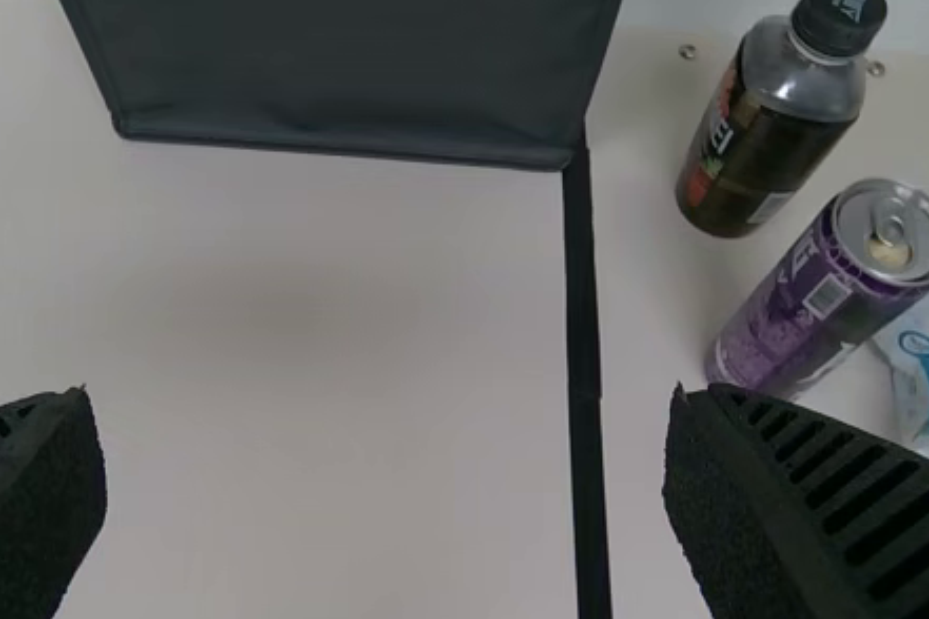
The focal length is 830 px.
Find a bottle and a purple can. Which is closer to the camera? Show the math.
Bottle: pixel (791, 89), depth ≈ 42.1 cm
Purple can: pixel (879, 243), depth ≈ 35.4 cm
Comparison: 35.4 < 42.1
Closer: purple can
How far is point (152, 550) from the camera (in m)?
0.42
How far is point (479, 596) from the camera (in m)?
0.42
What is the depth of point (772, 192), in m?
0.48
